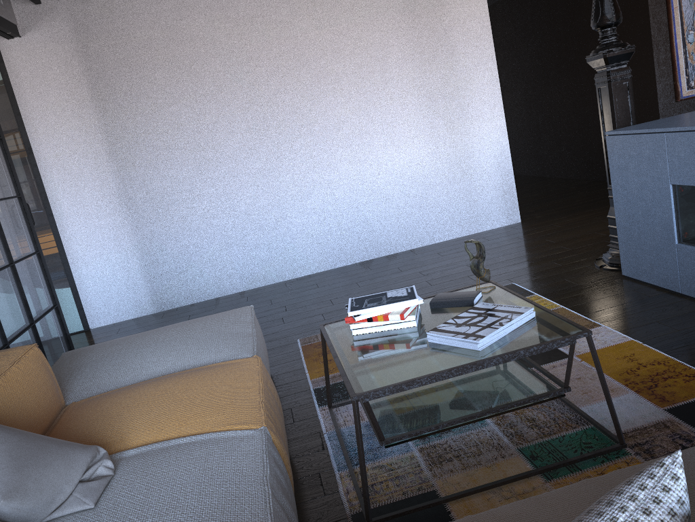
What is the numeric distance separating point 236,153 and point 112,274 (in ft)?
4.80

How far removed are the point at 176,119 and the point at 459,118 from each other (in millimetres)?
2429

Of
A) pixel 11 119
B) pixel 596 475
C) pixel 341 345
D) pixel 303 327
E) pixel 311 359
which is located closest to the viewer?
pixel 596 475

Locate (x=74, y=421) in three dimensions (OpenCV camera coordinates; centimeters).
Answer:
(-94, 54, 208)

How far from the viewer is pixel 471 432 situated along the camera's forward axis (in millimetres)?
2176

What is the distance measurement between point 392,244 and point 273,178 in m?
1.21

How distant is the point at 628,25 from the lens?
5757 millimetres

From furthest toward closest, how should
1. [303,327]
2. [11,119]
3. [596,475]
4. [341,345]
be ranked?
[11,119], [303,327], [341,345], [596,475]

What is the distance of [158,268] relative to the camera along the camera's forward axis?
5.12 meters

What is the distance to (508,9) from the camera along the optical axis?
315 inches

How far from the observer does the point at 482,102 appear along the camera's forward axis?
534cm

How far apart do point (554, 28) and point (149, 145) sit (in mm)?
4881

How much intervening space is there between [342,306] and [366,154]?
5.47 ft

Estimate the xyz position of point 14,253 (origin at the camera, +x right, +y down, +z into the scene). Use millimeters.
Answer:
(-1998, -70, 3613)

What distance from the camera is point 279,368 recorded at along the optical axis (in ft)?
10.6

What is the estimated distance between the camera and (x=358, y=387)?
70.7 inches

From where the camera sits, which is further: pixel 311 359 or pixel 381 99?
pixel 381 99

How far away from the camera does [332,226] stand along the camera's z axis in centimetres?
531

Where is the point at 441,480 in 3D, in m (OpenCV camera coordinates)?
(0.30, 0.69, 1.93)

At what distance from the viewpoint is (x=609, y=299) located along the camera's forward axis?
319cm

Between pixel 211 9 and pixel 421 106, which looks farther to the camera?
pixel 421 106

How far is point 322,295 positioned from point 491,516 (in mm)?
3436
